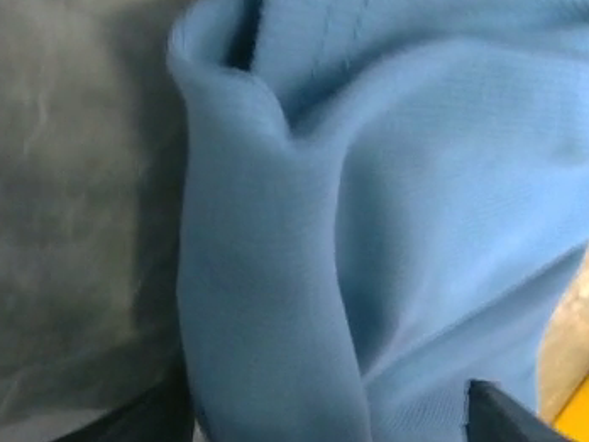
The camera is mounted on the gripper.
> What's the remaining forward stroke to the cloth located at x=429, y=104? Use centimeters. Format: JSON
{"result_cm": 2.2}
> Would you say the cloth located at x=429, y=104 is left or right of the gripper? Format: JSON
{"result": "right"}
